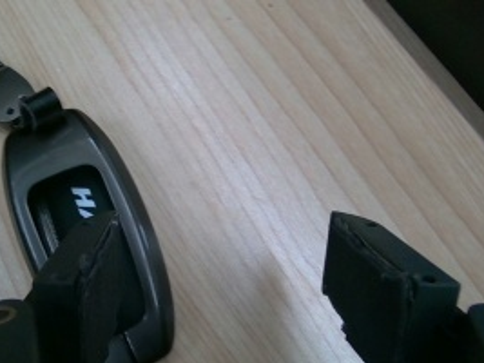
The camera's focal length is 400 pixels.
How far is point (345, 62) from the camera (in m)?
0.157
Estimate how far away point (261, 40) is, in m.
0.159
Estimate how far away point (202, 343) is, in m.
0.133
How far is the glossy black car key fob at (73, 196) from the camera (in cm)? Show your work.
Physical size ≈ 3.9 cm
Edges: (17, 224), (126, 170)
Size in pixels = √((126 − 17)² + (224 − 170)²) = 122 px
Distance = focal length × physical size / size in pixels = 400 × 3.9 / 122 = 12.8 cm
